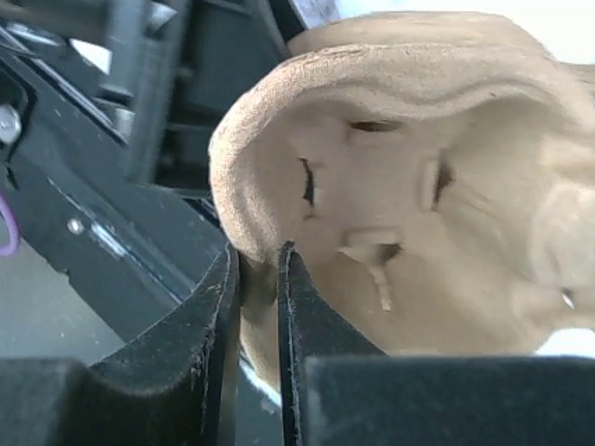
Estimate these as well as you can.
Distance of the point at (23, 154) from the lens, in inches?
Approximately 16.8in

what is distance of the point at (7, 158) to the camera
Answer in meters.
Approximately 0.430m

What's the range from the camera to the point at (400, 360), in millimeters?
Approximately 35mm

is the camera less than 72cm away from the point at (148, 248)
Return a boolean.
True

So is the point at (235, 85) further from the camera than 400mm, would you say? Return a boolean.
False

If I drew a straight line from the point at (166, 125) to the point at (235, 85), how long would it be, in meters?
Approximately 0.024m

